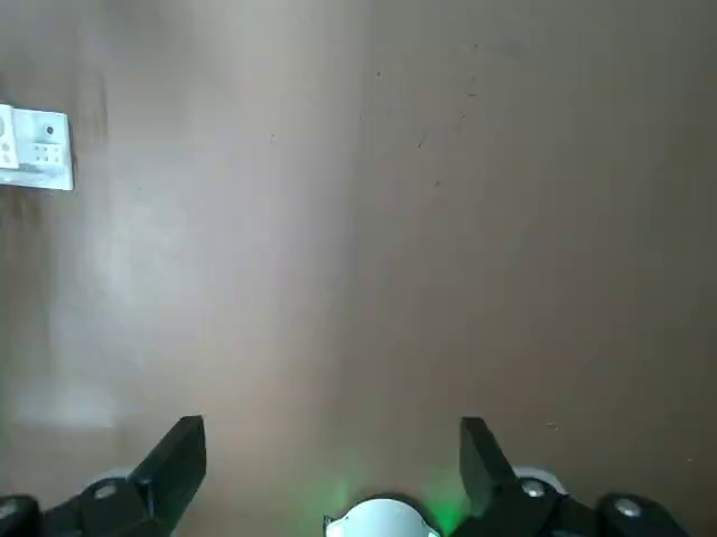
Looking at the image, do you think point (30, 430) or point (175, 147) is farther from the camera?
point (30, 430)

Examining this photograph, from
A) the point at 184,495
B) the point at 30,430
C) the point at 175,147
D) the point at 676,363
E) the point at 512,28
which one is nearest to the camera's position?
the point at 184,495

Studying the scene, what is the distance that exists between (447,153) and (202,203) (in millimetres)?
334

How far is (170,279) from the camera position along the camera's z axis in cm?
61.7

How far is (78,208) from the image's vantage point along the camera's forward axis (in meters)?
0.595

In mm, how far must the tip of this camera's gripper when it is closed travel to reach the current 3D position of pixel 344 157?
459

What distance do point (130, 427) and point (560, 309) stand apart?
67.9 cm

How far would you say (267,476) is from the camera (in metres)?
0.697

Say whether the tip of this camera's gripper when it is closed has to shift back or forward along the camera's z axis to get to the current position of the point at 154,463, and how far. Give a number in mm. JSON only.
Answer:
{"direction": "back", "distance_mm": 47}

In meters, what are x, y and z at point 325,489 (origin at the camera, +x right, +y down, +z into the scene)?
(-0.056, 0.356, 0.700)

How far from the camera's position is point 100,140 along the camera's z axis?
57.2 cm

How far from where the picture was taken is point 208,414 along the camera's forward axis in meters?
0.672

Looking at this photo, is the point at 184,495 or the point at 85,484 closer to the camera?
the point at 184,495

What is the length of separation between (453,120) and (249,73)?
265 millimetres

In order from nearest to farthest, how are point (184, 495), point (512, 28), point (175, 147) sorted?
point (184, 495)
point (512, 28)
point (175, 147)

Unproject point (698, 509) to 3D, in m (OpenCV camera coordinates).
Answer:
(0.535, 0.379, 0.684)

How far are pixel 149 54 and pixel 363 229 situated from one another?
35.1 centimetres

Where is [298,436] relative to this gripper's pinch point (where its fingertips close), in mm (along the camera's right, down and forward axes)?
(-87, 206, 521)

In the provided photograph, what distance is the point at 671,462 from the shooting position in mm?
665

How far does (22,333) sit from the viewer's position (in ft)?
2.122

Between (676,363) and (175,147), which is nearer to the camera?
(175,147)

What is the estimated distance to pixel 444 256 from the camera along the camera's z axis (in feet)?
1.956

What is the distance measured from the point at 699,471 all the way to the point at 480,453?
0.785m

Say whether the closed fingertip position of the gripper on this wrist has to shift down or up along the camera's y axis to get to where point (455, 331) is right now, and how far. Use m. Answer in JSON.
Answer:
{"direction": "down", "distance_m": 0.034}

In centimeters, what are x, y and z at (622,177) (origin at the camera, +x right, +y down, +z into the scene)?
(34.2, -12.2, 56.1)

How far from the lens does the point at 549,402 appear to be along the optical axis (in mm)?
647
